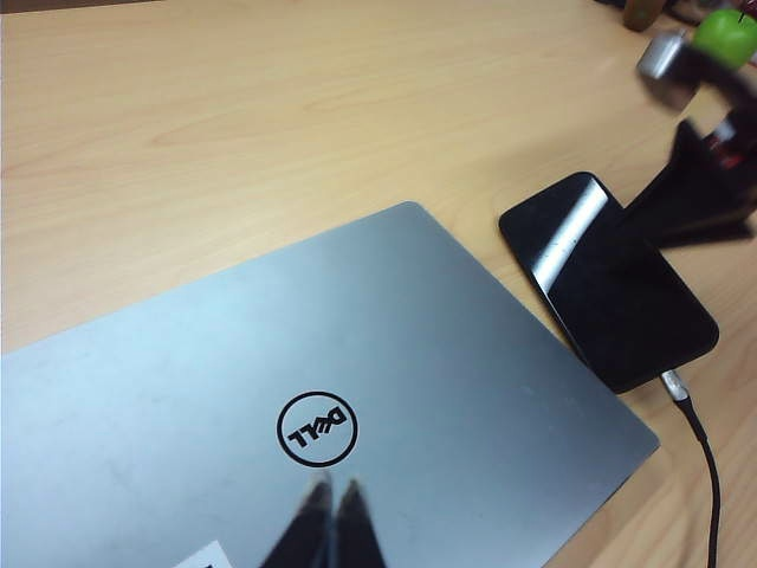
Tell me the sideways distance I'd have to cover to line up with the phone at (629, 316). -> Right 17 cm
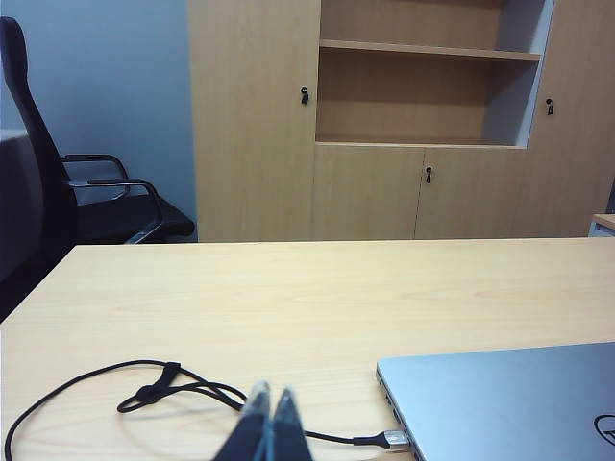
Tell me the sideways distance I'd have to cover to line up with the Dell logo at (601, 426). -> Right 23 cm
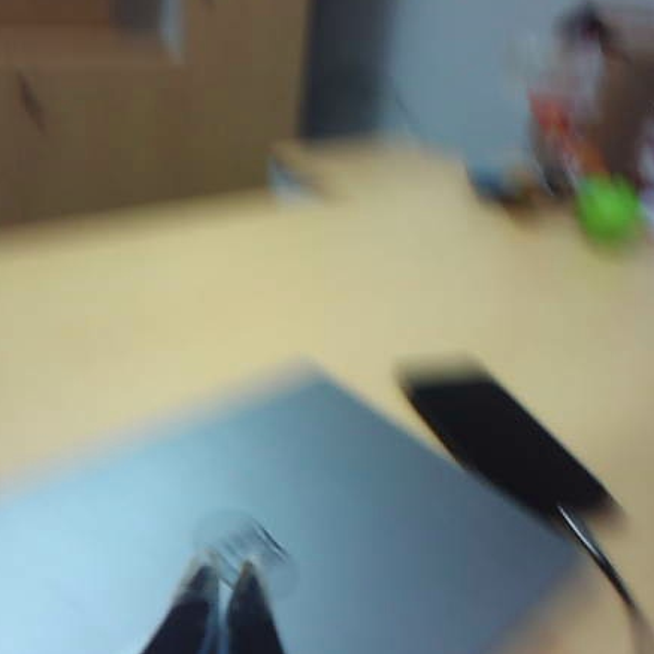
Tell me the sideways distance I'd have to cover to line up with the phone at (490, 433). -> Right 15 cm
